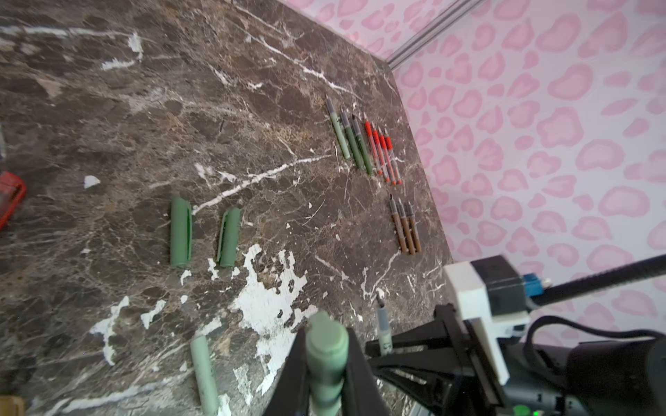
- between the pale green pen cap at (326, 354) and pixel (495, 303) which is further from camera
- Looks like pixel (495, 303).
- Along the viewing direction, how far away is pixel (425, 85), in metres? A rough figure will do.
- Roughly 0.73 m.
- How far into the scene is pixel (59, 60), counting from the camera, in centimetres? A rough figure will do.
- Roughly 19 cm from the viewpoint.
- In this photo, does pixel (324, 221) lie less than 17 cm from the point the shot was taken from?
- Nope
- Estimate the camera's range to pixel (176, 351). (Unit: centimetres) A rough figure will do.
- About 20 cm from the camera.
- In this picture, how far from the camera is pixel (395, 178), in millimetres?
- Roughly 567 mm from the viewpoint.
